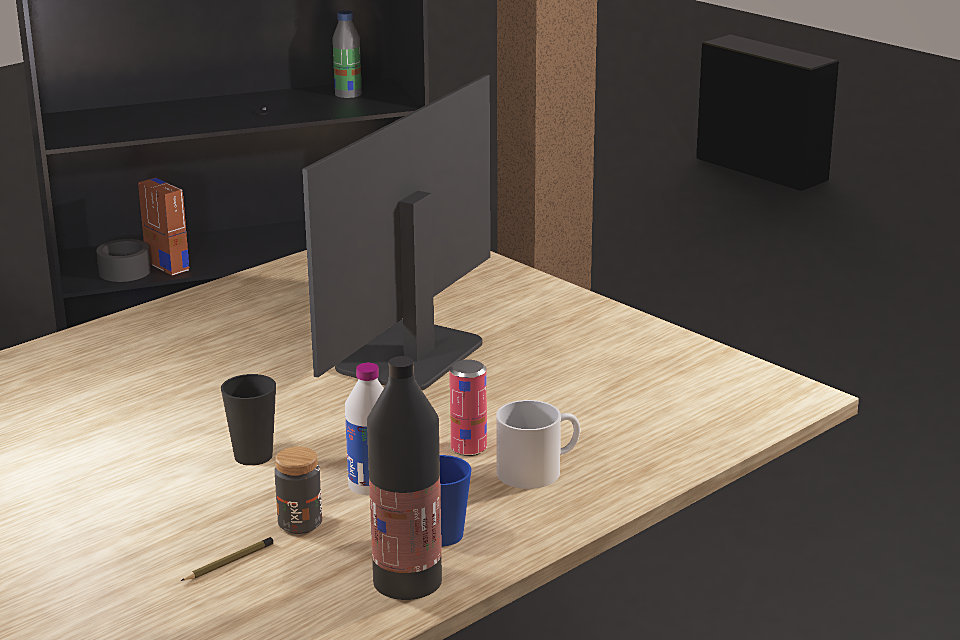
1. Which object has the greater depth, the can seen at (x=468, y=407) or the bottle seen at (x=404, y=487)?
the can
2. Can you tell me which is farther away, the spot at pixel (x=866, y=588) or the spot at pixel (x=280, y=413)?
the spot at pixel (x=866, y=588)
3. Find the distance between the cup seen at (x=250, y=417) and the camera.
approx. 2.36 metres
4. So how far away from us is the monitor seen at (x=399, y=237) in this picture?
approx. 2.61 metres
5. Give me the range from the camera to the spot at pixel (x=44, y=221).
approx. 3.25 metres
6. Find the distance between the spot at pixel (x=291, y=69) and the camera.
approx. 3.34 metres
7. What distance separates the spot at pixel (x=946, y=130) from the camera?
approx. 5.80 metres
